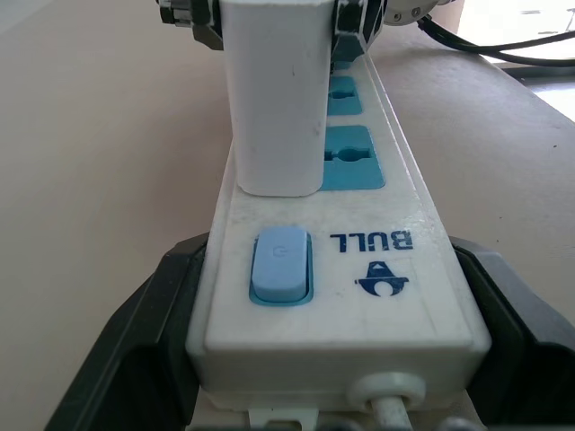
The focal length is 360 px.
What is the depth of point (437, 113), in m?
0.193
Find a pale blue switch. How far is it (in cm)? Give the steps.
Pixel: (280, 258)
Endpoints: (253, 264), (306, 264)
Span in the image = 306 − 253 = 53 px
Physical span ≈ 1.1 cm
Distance = focal length × physical span / span in the image = 360 × 1.1 / 53 = 7.5 cm
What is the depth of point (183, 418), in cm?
6.9
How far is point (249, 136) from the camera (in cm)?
8.2
